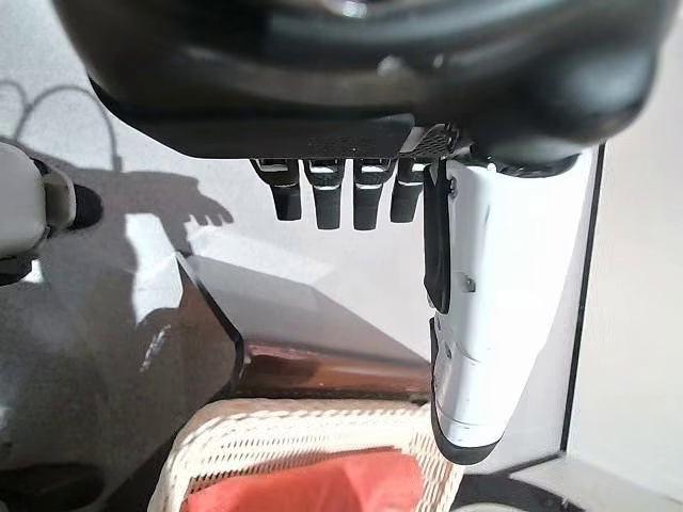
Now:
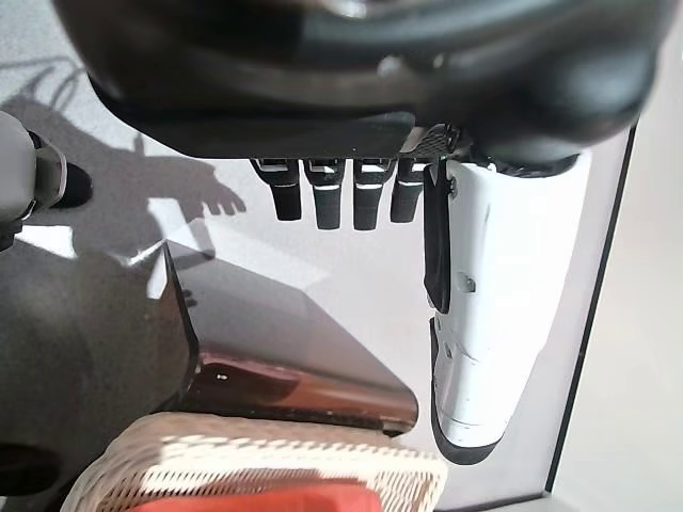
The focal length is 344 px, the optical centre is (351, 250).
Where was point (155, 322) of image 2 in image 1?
[176, 331]
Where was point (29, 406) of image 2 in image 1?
[67, 424]
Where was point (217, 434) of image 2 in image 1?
[276, 411]
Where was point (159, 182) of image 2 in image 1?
[164, 196]
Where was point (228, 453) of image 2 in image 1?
[290, 425]
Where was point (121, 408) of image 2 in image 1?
[154, 416]
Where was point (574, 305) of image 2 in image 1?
[568, 273]
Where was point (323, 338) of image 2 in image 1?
[343, 325]
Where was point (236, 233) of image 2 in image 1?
[243, 237]
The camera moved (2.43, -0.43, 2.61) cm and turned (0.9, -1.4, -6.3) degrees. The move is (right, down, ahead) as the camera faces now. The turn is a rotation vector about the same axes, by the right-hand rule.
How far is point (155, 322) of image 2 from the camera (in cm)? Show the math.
In image 1: (176, 331)
Lens distortion: small
With the camera's turn undone = (176, 331) rotated by (-0.9, 1.4, 6.3) degrees = (178, 317)
Disparity in x = 178 − 155 = 23 px
Pixels from centre = 178 − 351 = -173 px
Depth = (focal length × move right − pixels from centre × move ahead) ÷ disparity = (344 × 2.43 − (-173) × 2.61) ÷ 23 = (835.92 − (-451.53)) ÷ 23 = 1287.45 ÷ 23 = 56.0 cm
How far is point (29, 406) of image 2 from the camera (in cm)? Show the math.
In image 1: (67, 424)
Lens distortion: small
With the camera's turn undone = (67, 424) rotated by (-0.9, 1.4, 6.3) degrees = (62, 396)
Disparity in x = 62 − 29 = 33 px
Pixels from centre = 62 − 351 = -289 px
Depth = (focal length × move right − pixels from centre × move ahead) ÷ disparity = (344 × 2.43 − (-289) × 2.61) ÷ 33 = (835.92 − (-754.29)) ÷ 33 = 1590.21 ÷ 33 = 48.2 cm
